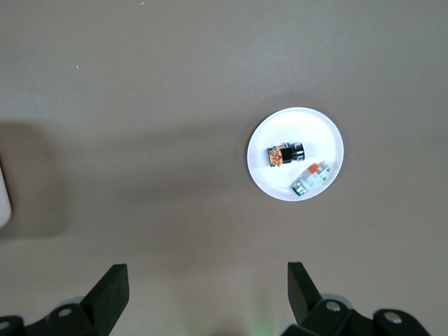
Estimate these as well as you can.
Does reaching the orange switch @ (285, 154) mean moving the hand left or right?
Right
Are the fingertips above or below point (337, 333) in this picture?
Above
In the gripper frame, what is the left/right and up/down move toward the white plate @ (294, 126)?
14.6 centimeters right, 10.0 centimeters up
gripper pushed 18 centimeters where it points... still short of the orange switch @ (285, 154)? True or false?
True
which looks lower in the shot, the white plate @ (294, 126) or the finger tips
The finger tips
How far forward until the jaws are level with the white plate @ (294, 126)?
About 36.6 centimeters
